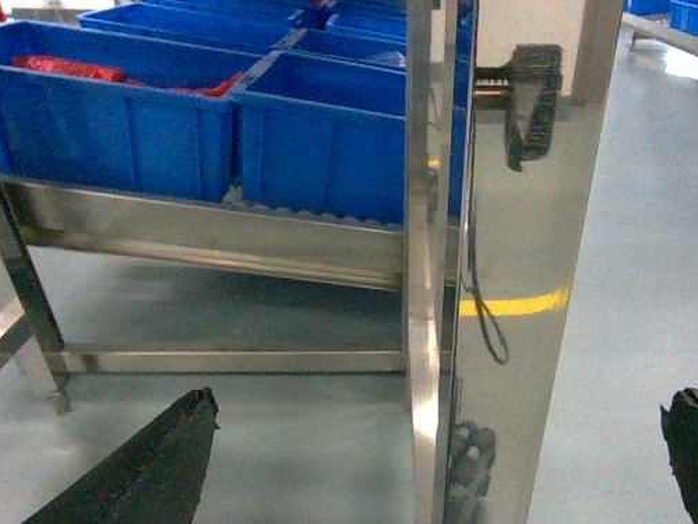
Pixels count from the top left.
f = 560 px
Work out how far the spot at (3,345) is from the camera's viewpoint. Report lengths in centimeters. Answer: Roughly 77.7 centimeters
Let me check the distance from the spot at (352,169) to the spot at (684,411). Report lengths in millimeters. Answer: Roughly 794 millimeters
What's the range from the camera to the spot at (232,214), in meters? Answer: Roughly 0.850 meters
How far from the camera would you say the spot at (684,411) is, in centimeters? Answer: Roughly 8.9 centimeters
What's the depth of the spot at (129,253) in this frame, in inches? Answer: Roughly 35.6 inches
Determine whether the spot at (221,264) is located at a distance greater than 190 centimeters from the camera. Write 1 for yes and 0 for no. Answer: 0
